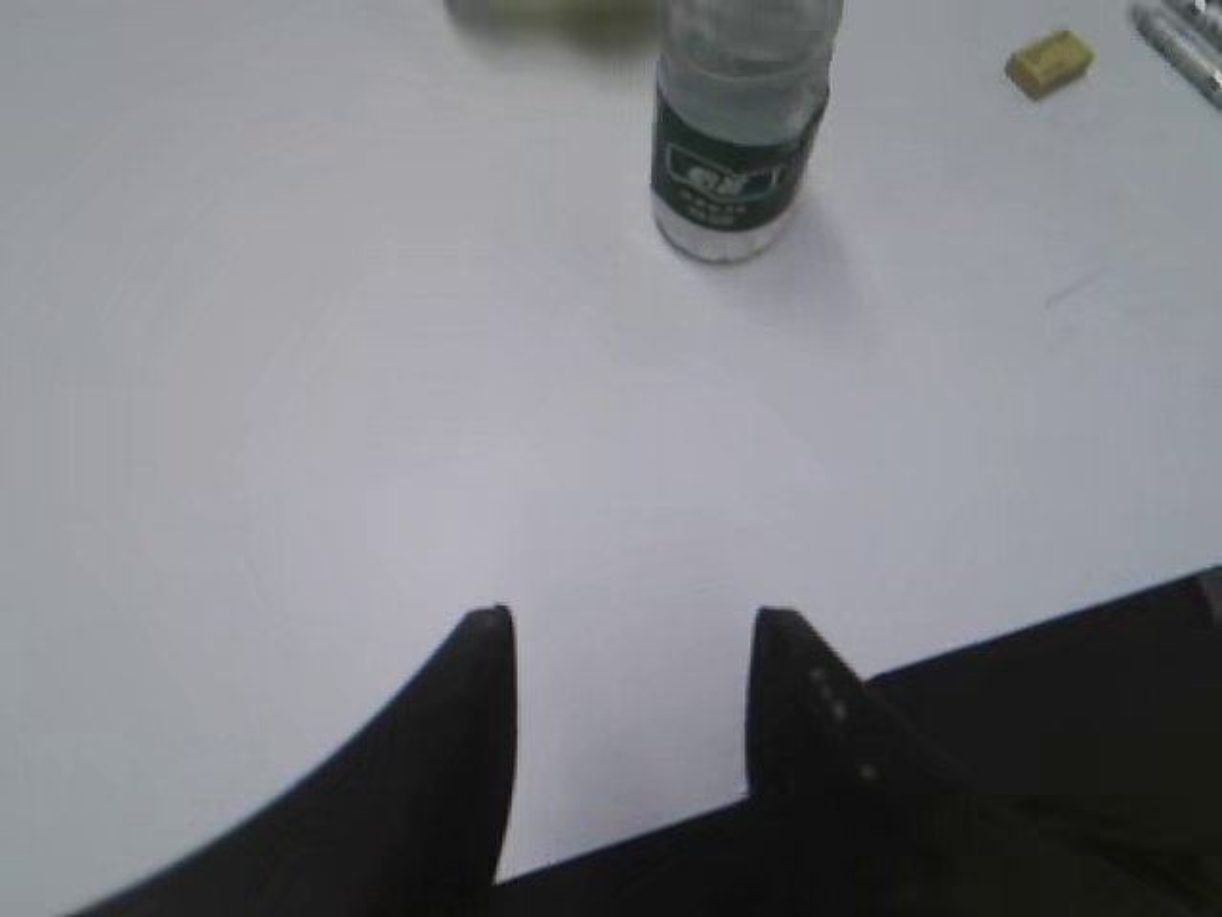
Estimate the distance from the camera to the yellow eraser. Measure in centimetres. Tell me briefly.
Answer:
Looks like 42.5 cm.
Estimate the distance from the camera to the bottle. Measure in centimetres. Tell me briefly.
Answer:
Looks like 29.7 cm.
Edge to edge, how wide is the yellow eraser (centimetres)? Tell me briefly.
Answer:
About 2.3 cm, judging by the image.
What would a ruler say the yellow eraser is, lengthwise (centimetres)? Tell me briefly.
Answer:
Probably 3.5 cm.
